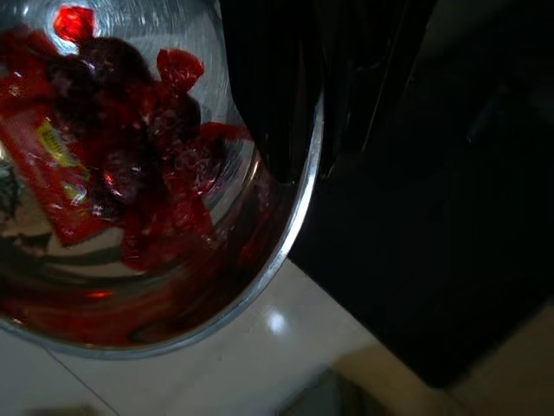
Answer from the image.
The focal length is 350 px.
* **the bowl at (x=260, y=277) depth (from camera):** 11 cm
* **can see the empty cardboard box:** No
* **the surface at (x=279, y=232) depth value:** 11 cm
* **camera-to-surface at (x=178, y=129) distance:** 15 cm
